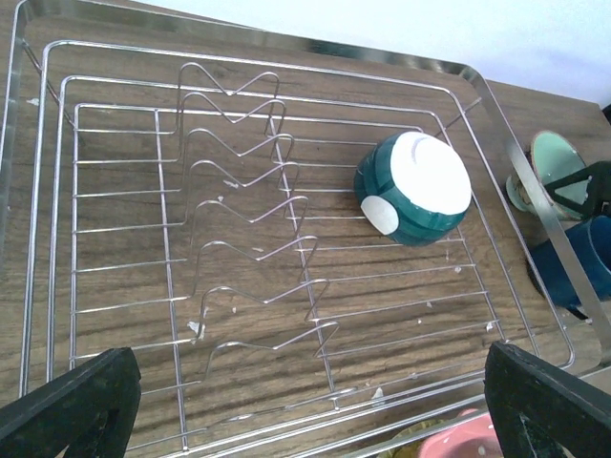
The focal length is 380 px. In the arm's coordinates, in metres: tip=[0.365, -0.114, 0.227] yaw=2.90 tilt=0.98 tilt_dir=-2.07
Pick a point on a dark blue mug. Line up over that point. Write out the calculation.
Dark blue mug: at (554, 271)
Going straight down, the gripper lands at: (211, 412)
Gap right in the picture ≈ 0.353 m
Gap up in the picture ≈ 0.142 m
Picture right, in the arm's axes = (cos(yaw), sin(yaw)) = (cos(2.90), sin(2.90)) = (-0.971, 0.239)
Picture up, in the arm's axes = (-sin(yaw), cos(yaw)) = (-0.239, -0.971)
Move = gap right × picture right + gap up × picture up = 0.353 × (-0.971, 0.239) + 0.142 × (-0.239, -0.971) = (-0.377, -0.054) m
Target = tip + move = (0.365, -0.114) + (-0.377, -0.054) = (-0.012, -0.168) m
Length of the move = √((-0.377)² + (-0.054)²) = 0.381 m
Lined up to begin with (within 0.02 m)? 0.381 ≥ 0.02, so no
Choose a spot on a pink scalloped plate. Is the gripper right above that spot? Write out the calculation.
Pink scalloped plate: at (469, 434)
Going straight down, the gripper lands at: (211, 412)
Gap right in the picture ≈ 0.197 m
Gap up in the picture ≈ -0.016 m
Picture right, in the arm's axes = (cos(yaw), sin(yaw)) = (cos(2.90), sin(2.90)) = (-0.971, 0.239)
Picture up, in the arm's axes = (-sin(yaw), cos(yaw)) = (-0.239, -0.971)
Move = gap right × picture right + gap up × picture up = 0.197 × (-0.971, 0.239) + (-0.016) × (-0.239, -0.971) = (-0.187, 0.063) m
Target = tip + move = (0.365, -0.114) + (-0.187, 0.063) = (0.178, -0.051) m
Length of the move = √((-0.187)² + 0.063²) = 0.197 m
Lined up (within 0.02 m)? 0.197 ≥ 0.02, so no
